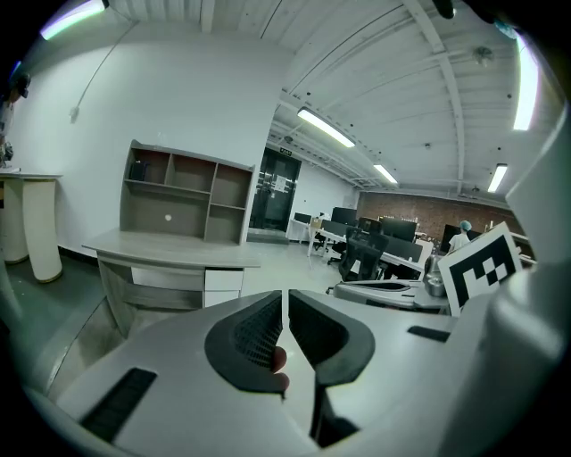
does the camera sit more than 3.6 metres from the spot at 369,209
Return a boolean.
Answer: True
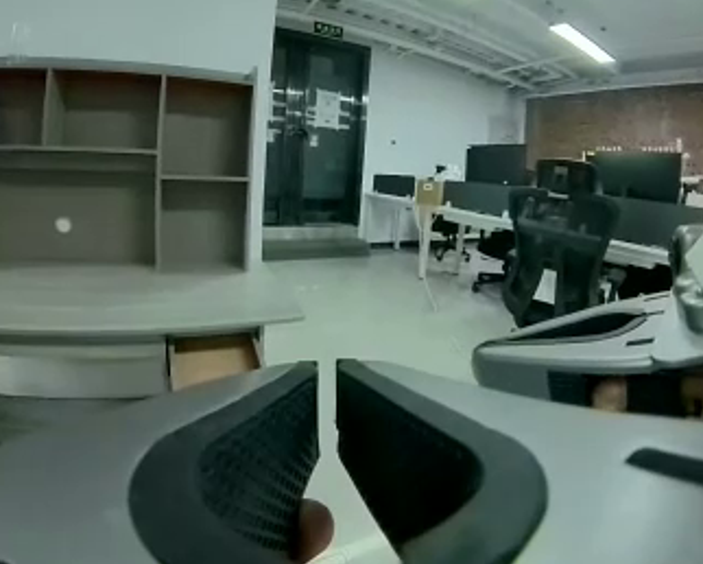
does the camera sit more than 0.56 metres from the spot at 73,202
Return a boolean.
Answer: True
